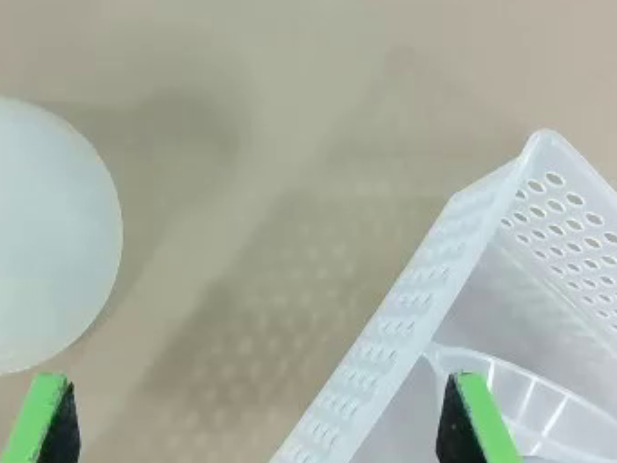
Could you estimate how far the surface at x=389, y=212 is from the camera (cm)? approx. 29 cm
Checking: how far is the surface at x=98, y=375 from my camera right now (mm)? approx. 246 mm
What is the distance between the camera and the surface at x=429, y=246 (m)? approx. 0.27 m
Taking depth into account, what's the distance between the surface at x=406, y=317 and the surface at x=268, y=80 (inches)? approx. 5 in
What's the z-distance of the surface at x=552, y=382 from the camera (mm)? approx. 304 mm
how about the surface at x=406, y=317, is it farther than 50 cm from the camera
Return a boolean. false
